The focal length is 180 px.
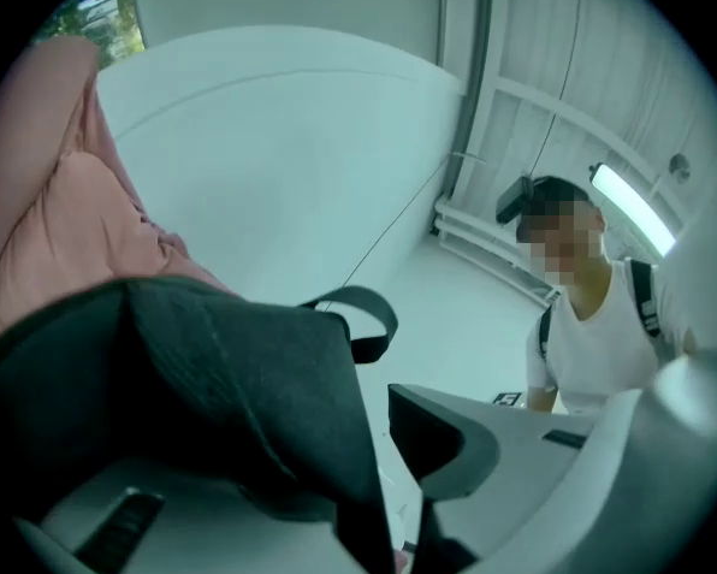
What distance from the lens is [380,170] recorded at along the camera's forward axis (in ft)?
2.072

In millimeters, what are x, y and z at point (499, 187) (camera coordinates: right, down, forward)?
(1351, -975, 1364)

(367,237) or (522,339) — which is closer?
(367,237)

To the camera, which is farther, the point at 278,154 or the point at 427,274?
the point at 427,274

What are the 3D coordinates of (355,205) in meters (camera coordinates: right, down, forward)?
(-0.011, -0.295, 0.622)

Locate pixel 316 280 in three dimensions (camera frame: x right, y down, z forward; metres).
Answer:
(-0.151, -0.022, 0.647)

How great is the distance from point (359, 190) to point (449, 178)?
5.236ft

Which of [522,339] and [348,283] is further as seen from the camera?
[522,339]

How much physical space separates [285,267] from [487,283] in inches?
75.69

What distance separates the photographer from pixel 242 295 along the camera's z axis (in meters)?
0.405

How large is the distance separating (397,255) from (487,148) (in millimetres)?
1334

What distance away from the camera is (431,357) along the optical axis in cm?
129.9

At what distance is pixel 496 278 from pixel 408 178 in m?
1.530

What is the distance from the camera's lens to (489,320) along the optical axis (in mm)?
1432

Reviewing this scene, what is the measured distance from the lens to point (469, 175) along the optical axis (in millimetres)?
1344

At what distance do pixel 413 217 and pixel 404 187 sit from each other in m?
0.374

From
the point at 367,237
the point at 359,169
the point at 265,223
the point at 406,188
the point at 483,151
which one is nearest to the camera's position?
the point at 265,223

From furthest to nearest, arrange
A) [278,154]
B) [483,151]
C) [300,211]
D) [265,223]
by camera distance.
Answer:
[483,151]
[300,211]
[265,223]
[278,154]

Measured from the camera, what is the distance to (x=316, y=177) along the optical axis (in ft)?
1.395

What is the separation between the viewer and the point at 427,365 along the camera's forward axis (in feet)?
4.178

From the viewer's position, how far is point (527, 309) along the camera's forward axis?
145.7 cm

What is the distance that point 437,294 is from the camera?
1.600m

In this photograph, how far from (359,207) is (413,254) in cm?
134.4
